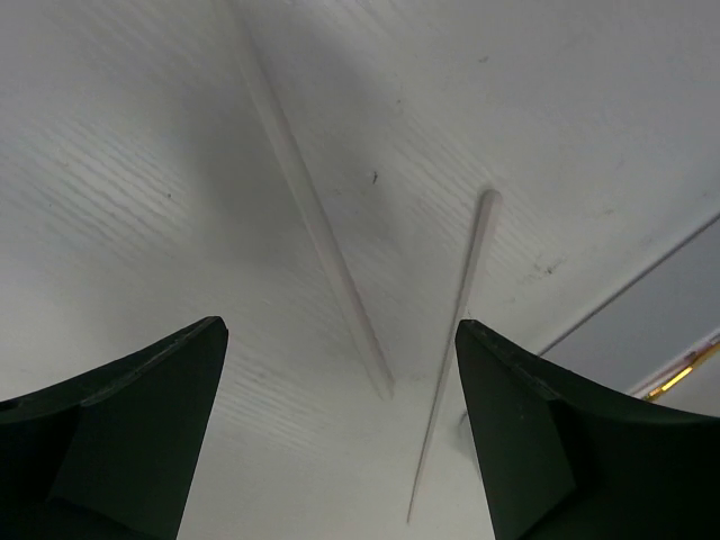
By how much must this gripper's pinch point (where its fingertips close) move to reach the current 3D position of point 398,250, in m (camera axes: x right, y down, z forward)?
(0.023, -0.028, 0.030)

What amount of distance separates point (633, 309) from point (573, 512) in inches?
6.52

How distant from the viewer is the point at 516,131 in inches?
6.34

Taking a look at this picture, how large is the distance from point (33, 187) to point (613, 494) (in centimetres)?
17.6

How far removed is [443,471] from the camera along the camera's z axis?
0.268 metres

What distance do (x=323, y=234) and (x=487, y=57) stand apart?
0.275 ft

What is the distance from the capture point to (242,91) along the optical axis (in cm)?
13.9

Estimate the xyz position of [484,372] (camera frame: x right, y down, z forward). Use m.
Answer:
(0.035, 0.026, 0.118)

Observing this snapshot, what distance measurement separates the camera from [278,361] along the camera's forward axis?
0.656ft

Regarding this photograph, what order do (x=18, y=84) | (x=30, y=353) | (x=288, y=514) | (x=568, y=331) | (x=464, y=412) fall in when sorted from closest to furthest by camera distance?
(x=18, y=84), (x=30, y=353), (x=568, y=331), (x=464, y=412), (x=288, y=514)

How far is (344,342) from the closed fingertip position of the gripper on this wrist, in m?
0.052

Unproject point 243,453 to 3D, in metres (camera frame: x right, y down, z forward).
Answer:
(-0.058, 0.092, 0.228)

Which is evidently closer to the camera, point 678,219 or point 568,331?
point 678,219

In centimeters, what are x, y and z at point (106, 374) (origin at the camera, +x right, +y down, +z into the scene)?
(-5.3, 2.1, 9.3)

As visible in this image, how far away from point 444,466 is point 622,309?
0.445ft

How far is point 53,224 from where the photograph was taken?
15.1 cm

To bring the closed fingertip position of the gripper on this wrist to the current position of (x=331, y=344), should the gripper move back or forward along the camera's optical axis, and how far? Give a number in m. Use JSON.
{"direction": "forward", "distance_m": 0.050}

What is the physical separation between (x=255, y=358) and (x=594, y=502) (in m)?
0.154

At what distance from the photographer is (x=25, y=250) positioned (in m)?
0.154

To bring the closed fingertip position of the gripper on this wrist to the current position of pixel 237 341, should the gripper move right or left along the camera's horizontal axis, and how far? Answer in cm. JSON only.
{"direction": "left", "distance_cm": 4.5}

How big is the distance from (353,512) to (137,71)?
262mm

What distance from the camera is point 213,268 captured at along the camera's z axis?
170 millimetres

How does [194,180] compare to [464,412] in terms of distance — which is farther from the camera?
[464,412]

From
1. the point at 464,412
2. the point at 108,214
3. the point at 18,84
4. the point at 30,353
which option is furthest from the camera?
the point at 464,412

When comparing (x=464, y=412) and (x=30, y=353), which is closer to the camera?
(x=30, y=353)

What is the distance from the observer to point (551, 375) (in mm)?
93

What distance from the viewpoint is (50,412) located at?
6.8 centimetres
